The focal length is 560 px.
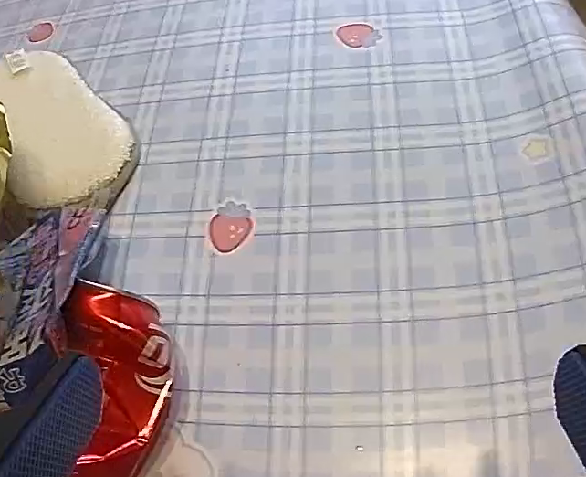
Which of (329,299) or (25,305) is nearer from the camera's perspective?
(25,305)

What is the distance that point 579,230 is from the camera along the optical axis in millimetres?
253

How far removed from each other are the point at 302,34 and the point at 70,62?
0.600 ft

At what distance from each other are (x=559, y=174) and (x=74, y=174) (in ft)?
0.906

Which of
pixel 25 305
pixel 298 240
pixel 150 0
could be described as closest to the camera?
pixel 25 305

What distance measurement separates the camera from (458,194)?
0.959 ft

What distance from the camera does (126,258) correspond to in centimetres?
30.8

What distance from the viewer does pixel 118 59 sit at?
38.6cm

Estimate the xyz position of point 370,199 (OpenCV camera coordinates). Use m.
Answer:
(0.041, -0.021, 0.300)

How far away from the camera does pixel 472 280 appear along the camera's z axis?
0.880ft

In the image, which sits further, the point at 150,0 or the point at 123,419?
the point at 150,0

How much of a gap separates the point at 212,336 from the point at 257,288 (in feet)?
0.112

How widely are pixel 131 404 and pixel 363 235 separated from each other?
0.143 m

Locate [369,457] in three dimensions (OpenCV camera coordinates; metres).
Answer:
(0.033, 0.100, 0.240)

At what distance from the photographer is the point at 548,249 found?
0.260 m

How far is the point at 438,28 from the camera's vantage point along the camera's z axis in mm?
352

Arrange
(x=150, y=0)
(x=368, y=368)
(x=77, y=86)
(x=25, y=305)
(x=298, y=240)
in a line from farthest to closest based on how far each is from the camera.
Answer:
1. (x=150, y=0)
2. (x=77, y=86)
3. (x=298, y=240)
4. (x=368, y=368)
5. (x=25, y=305)

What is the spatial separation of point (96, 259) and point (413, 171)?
0.187m

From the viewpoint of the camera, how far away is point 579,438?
97 millimetres

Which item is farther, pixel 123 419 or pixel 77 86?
pixel 77 86

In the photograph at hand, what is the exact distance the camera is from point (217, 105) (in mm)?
349

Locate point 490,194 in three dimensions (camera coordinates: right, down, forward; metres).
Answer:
(0.106, -0.023, 0.287)

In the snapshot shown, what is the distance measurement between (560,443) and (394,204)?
0.150 metres
